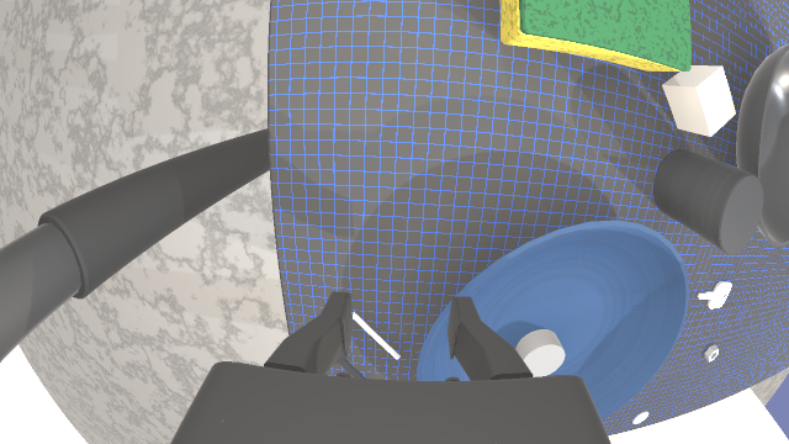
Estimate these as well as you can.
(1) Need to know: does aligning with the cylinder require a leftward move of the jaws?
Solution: nope
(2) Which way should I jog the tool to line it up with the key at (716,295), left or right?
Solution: right
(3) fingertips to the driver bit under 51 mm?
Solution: nope
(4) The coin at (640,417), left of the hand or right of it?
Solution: right
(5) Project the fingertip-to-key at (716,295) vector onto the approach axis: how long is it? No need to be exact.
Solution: 43 mm
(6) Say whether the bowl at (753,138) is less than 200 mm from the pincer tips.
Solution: nope
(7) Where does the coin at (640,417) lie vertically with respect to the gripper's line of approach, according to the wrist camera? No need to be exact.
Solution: down 205 mm
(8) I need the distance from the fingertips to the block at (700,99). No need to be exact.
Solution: 201 mm
